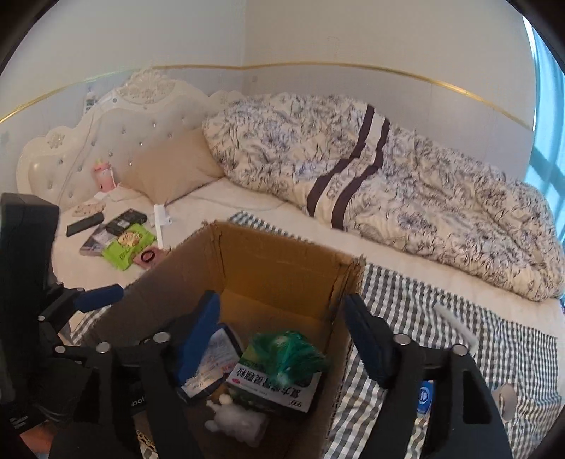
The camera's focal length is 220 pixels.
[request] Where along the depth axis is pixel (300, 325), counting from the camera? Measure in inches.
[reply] The z-distance from the camera to pixel (300, 325) is 12.8 inches.
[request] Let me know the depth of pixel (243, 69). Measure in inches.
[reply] Pixel (243, 69) sits 53.5 inches from the camera.
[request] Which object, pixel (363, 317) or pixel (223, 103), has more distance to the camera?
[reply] Depth comparison of pixel (363, 317) and pixel (223, 103): the farther is pixel (223, 103).
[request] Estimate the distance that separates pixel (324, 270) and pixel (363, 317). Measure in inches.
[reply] The straight-line distance between pixel (324, 270) and pixel (363, 317) is 7.5 inches.
